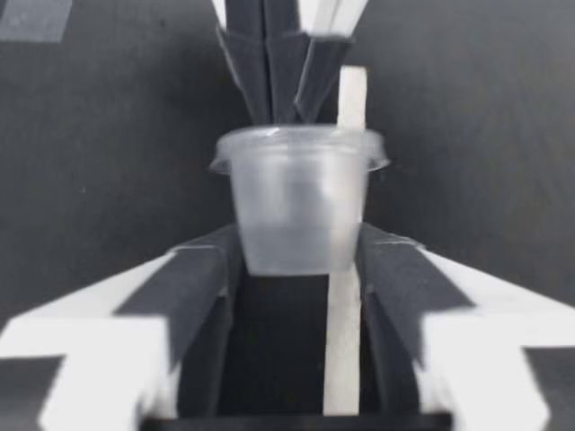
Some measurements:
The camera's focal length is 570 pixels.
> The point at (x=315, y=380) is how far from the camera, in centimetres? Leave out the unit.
15.3
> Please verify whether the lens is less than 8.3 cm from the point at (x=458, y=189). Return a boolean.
false
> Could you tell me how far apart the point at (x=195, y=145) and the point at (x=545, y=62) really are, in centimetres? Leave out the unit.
12.0
